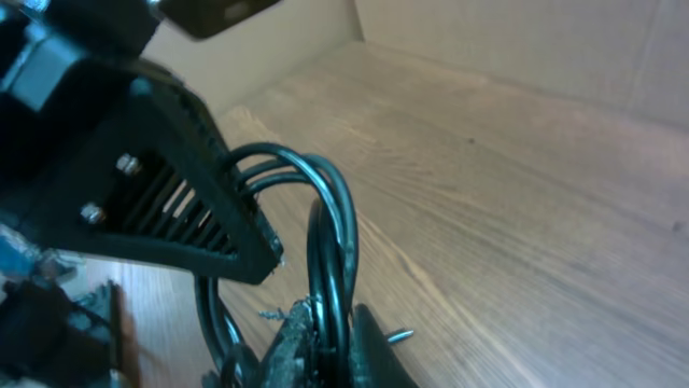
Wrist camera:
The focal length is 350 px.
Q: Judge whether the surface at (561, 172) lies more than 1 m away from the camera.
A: no
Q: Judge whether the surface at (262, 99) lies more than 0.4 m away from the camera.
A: yes
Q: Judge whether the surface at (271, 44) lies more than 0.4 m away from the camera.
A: yes
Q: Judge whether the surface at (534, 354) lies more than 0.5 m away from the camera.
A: no
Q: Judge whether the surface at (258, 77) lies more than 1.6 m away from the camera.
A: no
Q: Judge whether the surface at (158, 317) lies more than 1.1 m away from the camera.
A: no
